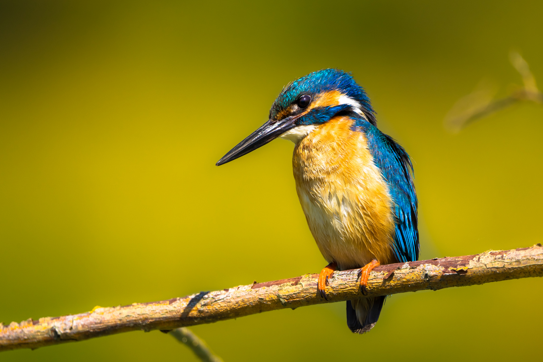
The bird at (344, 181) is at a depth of 28.5 centimetres.
